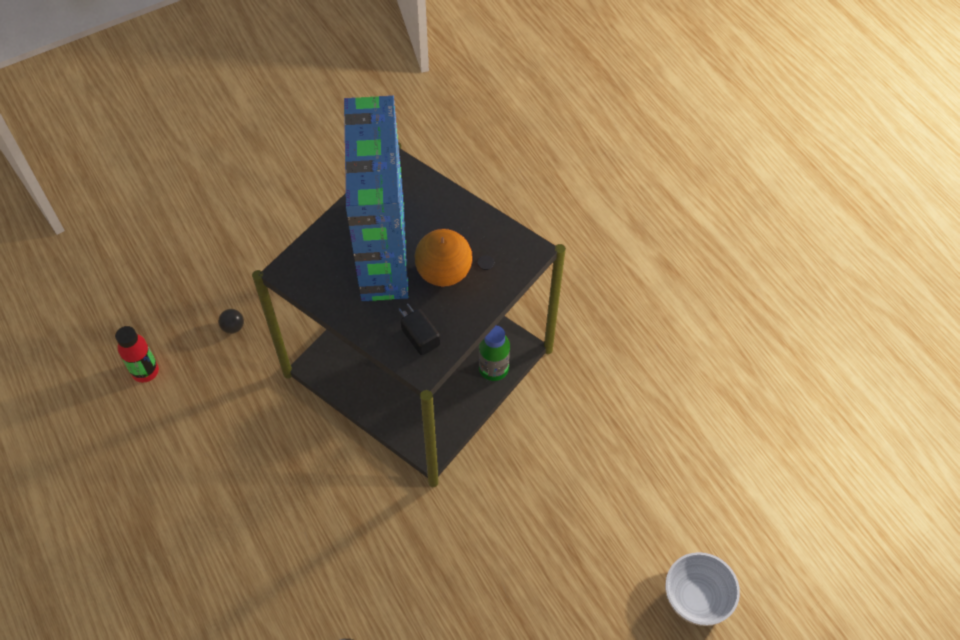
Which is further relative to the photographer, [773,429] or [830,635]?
[773,429]

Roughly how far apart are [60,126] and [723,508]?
131.8cm

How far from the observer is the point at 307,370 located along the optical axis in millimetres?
1652

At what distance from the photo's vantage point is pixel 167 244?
1.79 meters

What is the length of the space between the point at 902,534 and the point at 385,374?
789 mm

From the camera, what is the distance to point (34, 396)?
1645 mm

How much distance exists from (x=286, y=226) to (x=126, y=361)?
36.4 cm

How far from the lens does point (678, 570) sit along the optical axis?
58.56 inches

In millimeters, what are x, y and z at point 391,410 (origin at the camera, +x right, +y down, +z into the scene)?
(-133, 136, 1617)

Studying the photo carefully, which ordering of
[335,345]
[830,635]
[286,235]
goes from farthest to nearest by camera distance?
[286,235] → [335,345] → [830,635]

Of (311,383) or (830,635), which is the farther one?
(311,383)

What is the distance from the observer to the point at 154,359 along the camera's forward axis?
1649mm

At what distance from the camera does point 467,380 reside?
64.74 inches

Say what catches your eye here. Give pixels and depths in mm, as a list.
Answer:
- box (375, 197): 1241 mm
- ball (231, 321): 1674 mm

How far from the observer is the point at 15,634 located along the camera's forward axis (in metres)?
1.46

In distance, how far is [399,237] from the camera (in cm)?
129.5

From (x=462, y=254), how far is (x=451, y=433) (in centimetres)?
33.5

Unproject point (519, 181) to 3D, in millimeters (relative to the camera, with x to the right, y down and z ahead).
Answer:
(69, -240, 1867)
